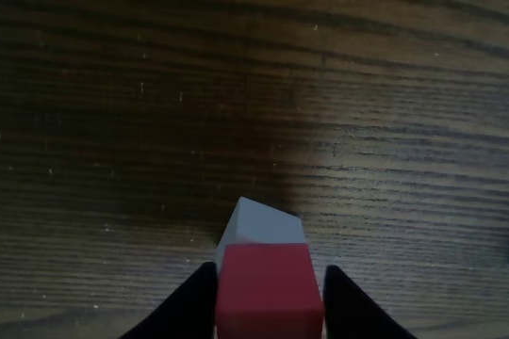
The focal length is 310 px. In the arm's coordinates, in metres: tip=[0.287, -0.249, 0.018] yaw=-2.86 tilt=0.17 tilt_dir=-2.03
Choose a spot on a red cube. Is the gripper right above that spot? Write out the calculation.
Red cube: at (266, 297)
Going straight down, the gripper lands at: (263, 233)
Offset right in the image ~ -0.002 m
Offset up in the image ~ 0.012 m (measured in the arm's xy plane; from this camera angle, the point appears below the landing spot)
Image right, in the arm's axes = (cos(yaw), sin(yaw)) = (cos(-2.86), sin(-2.86)) = (-0.961, -0.278)
Image up, in the arm's axes = (-sin(yaw), cos(yaw)) = (0.278, -0.961)
Move = offset right * image right + offset up * image up = -0.002 * (-0.961, -0.278) + 0.012 * (0.278, -0.961) = (0.005, -0.011) m
Goal = tip + move = (0.287, -0.249) + (0.005, -0.011) = (0.292, -0.260) m
Distance to move = sqrt(0.005**2 + (-0.011)**2) = 0.012 m
Lined up (within 0.02 m)? 0.012 < 0.02, so yes
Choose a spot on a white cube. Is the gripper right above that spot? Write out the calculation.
White cube: at (266, 224)
Going straight down, the gripper lands at: (263, 233)
Offset right in the image ~ 0.000 m
Offset up in the image ~ 0.011 m
Image right, in the arm's axes = (cos(yaw), sin(yaw)) = (cos(-2.86), sin(-2.86)) = (-0.961, -0.278)
Image up, in the arm's axes = (-sin(yaw), cos(yaw)) = (0.278, -0.961)
Move = offset right * image right + offset up * image up = 0.000 * (-0.961, -0.278) + 0.011 * (0.278, -0.961) = (0.003, -0.011) m
Goal = tip + move = (0.287, -0.249) + (0.003, -0.011) = (0.290, -0.260) m
Distance to move = sqrt(0.003**2 + (-0.011)**2) = 0.011 m
Lined up (within 0.02 m)? 0.011 < 0.02, so yes
